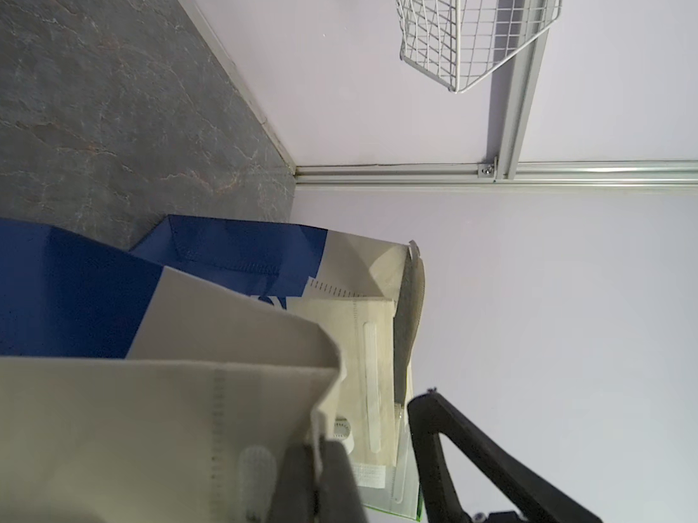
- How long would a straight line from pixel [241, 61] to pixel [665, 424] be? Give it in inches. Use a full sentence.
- Measured point to point, pixel [241, 61] and pixel [665, 424] are 31.0 inches apart.
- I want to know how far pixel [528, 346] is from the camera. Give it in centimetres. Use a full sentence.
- The estimated depth of pixel [528, 346] from the camera is 74.1 centimetres.
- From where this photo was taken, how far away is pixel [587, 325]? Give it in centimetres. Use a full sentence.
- The depth of pixel [587, 325] is 73.2 centimetres.
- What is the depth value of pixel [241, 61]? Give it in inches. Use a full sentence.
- Pixel [241, 61] has a depth from the camera of 23.9 inches.
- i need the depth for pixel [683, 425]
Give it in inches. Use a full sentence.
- Relative to the camera, pixel [683, 425] sits at a depth of 26.7 inches.
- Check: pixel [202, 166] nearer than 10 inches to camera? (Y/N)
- N.
